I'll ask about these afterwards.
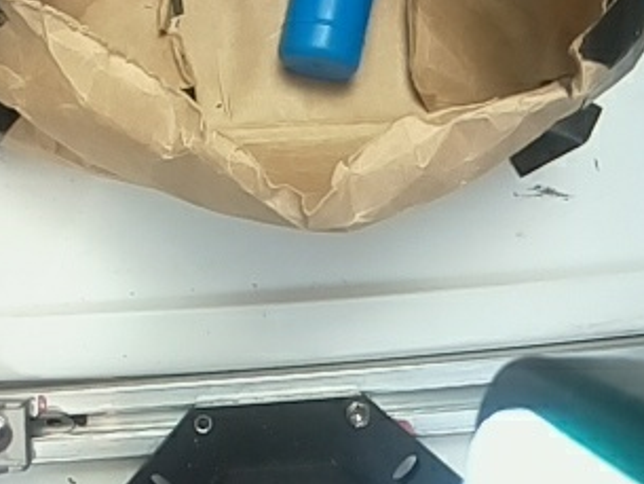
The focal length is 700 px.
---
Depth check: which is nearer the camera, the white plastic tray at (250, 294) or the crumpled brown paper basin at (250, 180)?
The crumpled brown paper basin

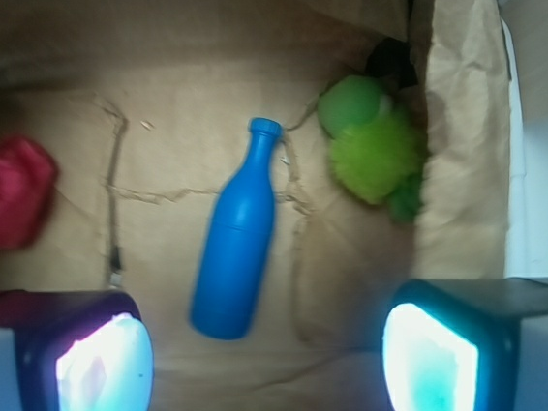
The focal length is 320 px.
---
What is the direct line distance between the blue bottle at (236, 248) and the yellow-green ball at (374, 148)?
7.9 cm

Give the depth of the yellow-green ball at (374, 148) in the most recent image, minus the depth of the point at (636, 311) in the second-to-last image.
-17.0 cm

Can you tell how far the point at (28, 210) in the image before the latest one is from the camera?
27.5 cm

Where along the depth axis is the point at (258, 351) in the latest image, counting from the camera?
17.7 cm

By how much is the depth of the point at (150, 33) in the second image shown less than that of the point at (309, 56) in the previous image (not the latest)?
11.1 cm

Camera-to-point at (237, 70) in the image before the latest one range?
28.6 cm

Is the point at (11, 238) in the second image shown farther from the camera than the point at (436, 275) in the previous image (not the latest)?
No

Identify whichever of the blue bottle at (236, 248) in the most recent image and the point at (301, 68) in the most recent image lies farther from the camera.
The point at (301, 68) in the most recent image

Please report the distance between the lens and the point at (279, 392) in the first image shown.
29.3 cm

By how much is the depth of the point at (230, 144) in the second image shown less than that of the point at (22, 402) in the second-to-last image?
9.7 cm

